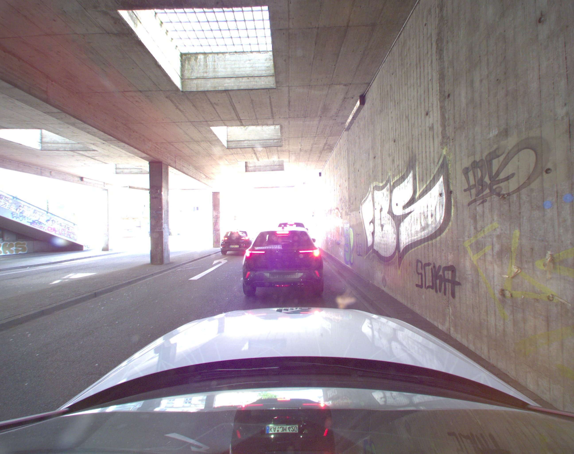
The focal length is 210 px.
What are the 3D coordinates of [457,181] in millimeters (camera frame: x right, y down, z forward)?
(2025, -526, 2618)

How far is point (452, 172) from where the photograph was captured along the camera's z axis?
269 centimetres

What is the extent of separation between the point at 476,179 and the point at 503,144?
0.39 m

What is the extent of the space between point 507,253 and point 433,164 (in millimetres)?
1478

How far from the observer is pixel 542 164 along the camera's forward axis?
175 centimetres

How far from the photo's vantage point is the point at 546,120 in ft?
5.64

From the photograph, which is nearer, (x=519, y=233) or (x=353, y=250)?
(x=519, y=233)

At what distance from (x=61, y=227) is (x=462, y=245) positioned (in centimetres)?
2063

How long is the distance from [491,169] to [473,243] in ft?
2.63

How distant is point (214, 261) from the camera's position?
31.7 feet

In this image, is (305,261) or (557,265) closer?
(557,265)

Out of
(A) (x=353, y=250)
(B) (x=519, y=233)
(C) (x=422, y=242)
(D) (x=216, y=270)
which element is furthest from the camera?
(D) (x=216, y=270)

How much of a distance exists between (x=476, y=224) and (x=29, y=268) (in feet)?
52.4

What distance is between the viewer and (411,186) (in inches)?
141

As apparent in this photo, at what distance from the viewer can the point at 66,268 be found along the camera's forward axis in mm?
8972

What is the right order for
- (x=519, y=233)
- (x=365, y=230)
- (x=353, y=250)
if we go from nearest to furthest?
(x=519, y=233)
(x=365, y=230)
(x=353, y=250)

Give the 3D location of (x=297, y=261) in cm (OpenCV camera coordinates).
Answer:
(14, 71, 440)

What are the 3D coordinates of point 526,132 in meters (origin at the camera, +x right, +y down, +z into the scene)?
(2.04, -0.79, 1.85)

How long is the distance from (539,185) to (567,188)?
18 centimetres

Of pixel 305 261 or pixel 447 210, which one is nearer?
pixel 447 210

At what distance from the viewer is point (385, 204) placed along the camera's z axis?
4.57 metres

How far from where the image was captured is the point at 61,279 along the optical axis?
660 centimetres

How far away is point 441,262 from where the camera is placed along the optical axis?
2930mm
